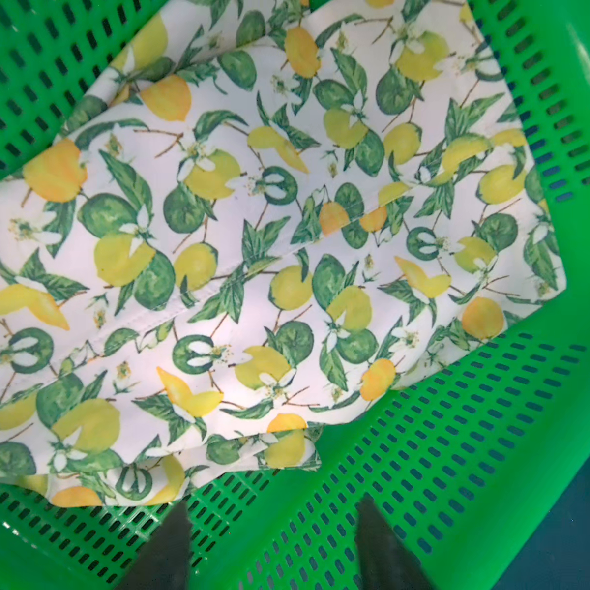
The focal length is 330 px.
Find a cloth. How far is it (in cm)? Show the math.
Position in the image: (283, 232)
Edge pixels: (61, 138), (295, 466)
Size in the image = sqrt((295 - 61)**2 + (466 - 138)**2) = 403 px
Physical size ~ 18.9 cm
Distance from the camera = focal length * physical size / size in the image = 330 * 18.9 / 403 = 15.5 cm
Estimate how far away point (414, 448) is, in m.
0.188
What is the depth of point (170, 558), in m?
0.076
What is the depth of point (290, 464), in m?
0.188
